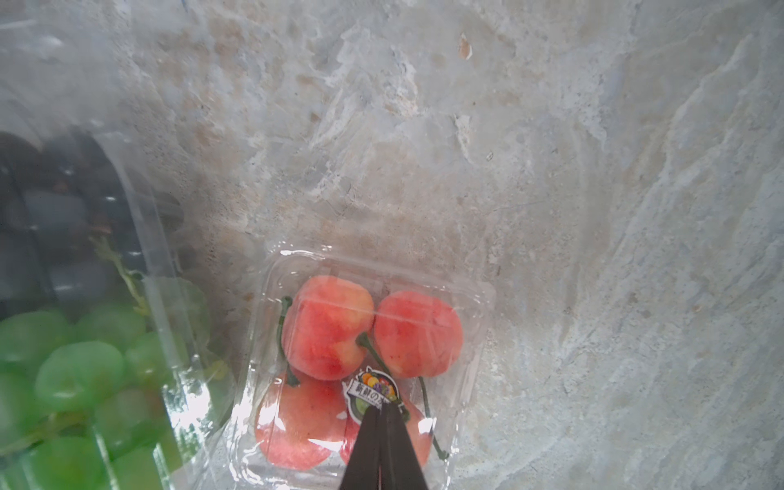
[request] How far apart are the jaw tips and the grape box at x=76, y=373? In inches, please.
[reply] 4 in
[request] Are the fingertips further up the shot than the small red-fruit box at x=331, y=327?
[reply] no
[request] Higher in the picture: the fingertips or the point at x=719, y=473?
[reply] the fingertips
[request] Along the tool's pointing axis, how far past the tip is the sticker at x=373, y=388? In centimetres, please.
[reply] 2 cm
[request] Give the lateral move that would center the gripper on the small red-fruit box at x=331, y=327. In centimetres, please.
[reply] left 2 cm
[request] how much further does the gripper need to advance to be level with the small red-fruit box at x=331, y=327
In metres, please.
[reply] 0.03 m
